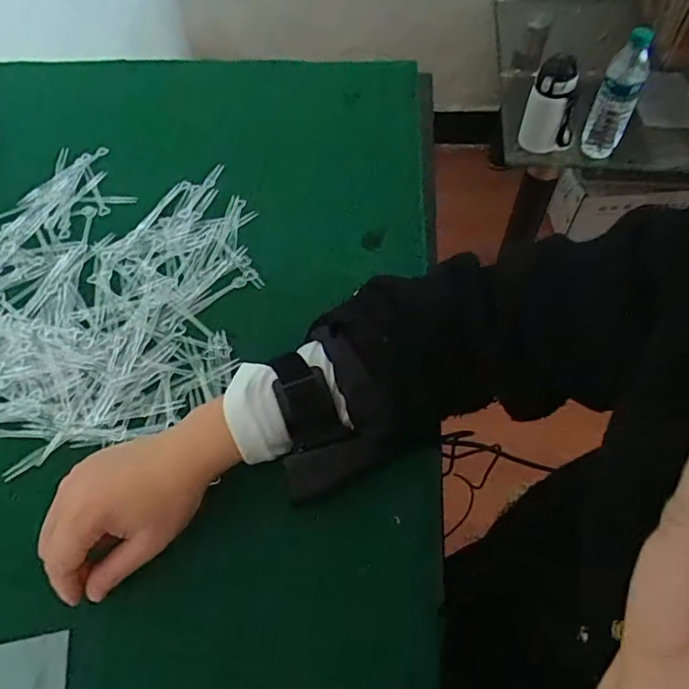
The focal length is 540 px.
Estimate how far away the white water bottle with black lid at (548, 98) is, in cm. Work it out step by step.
Edge pixels: (557, 53), (545, 154)
Real size ≈ 18.6 cm
Size in the image = √((557 - 545)² + (154 - 53)²) = 102 px
Distance = focal length × real size / size in the image = 540 × 18.6 / 102 = 98.5 cm
